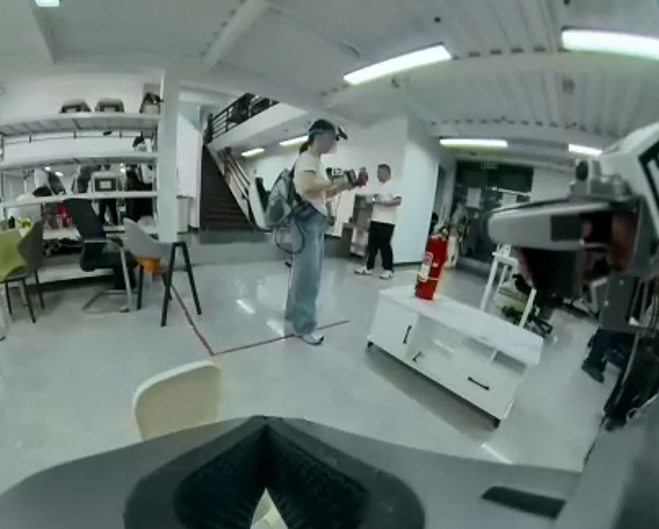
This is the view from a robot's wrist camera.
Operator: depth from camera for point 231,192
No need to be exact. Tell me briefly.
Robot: It's about 6.2 m away.
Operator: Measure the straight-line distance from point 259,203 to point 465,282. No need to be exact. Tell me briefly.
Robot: roughly 4.3 m
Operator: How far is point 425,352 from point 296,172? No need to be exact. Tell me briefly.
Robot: Looks like 1.4 m.
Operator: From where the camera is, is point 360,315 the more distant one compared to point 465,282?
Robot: nope
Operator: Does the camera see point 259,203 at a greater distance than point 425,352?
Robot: yep
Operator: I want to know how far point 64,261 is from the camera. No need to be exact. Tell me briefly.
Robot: Depth: 1.9 m.
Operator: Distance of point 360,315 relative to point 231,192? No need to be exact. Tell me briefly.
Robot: Somewhere around 5.4 m.
